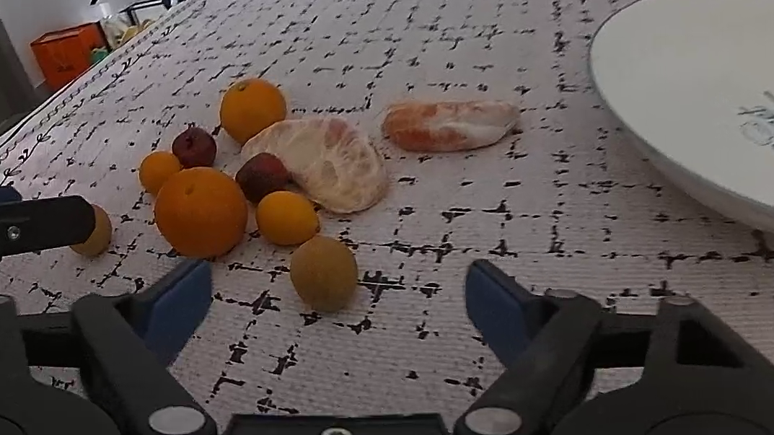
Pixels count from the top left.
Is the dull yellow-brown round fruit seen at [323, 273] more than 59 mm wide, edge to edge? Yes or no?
No.
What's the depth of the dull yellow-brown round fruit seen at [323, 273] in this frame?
It's 0.187 m away.
